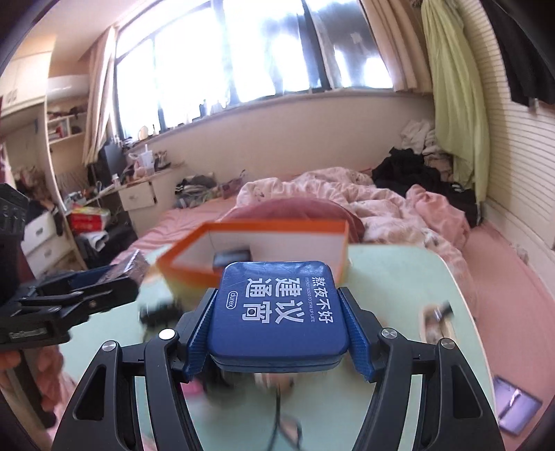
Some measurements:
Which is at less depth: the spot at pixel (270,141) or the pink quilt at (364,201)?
pink quilt at (364,201)

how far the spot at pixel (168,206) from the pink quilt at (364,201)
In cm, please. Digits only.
127.1

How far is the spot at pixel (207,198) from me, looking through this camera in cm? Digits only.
142.3

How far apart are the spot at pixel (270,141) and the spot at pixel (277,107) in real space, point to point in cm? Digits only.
24.3

